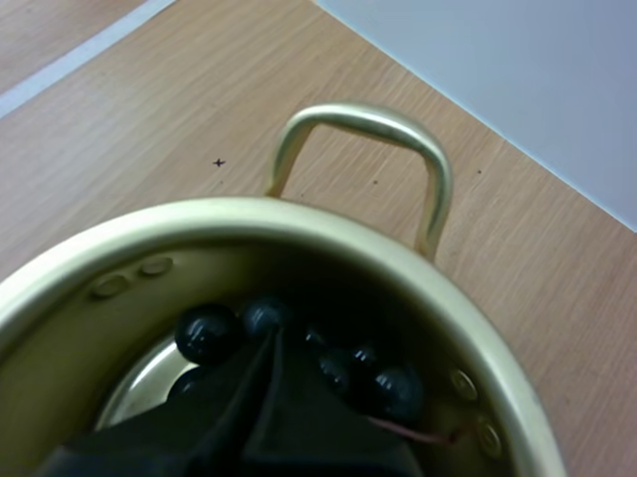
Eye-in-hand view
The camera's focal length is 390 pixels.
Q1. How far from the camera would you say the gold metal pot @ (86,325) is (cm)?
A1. 11.8

